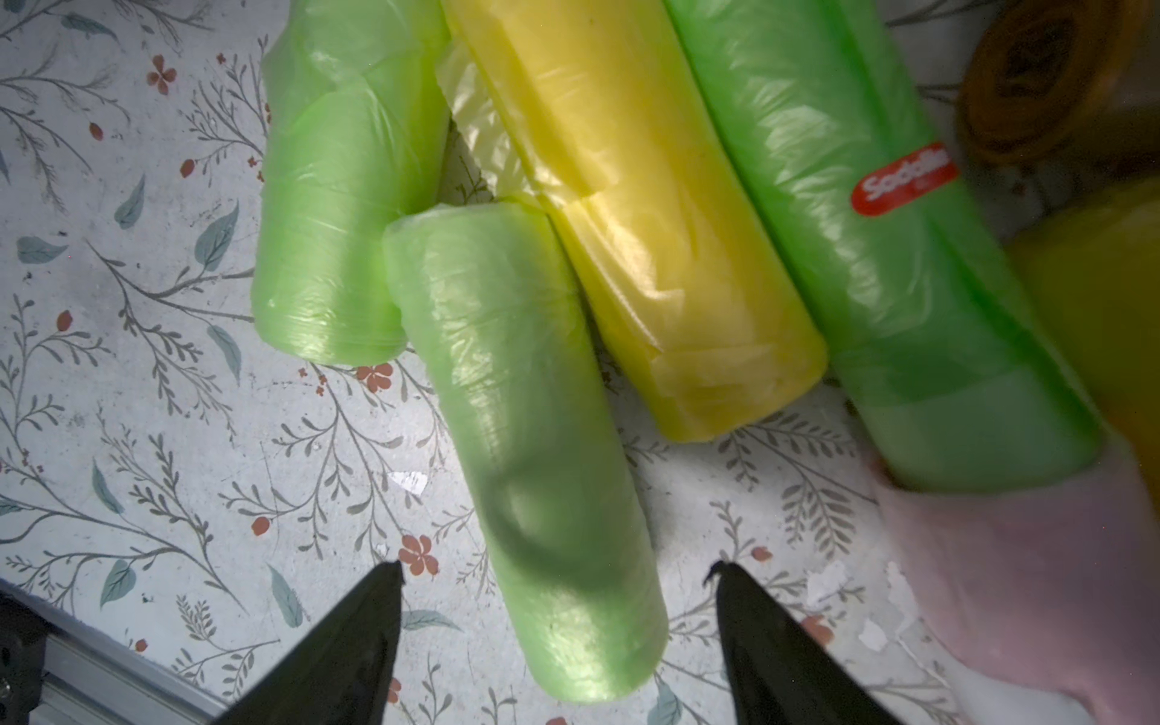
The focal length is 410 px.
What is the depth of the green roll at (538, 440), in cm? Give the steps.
Real span: about 12.8 cm
Edge pixels: (455, 208), (630, 692)
Span in the image = sqrt((630 - 455)^2 + (692 - 208)^2) = 515 px
Distance from the camera = focal length * real span / span in the image = 410 * 12.8 / 515 = 10.2 cm
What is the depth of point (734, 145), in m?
0.105
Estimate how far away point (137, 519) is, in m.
0.199
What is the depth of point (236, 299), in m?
0.175
